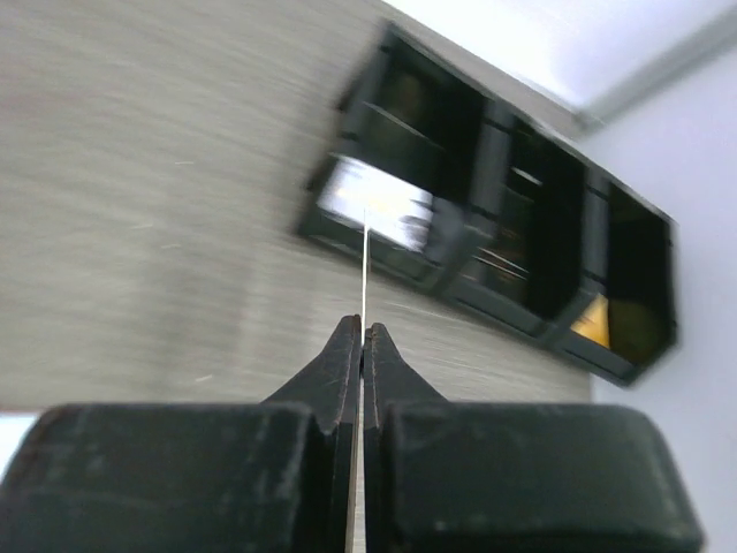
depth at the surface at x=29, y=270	257 mm
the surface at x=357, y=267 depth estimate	362 mm
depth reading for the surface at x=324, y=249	352 mm
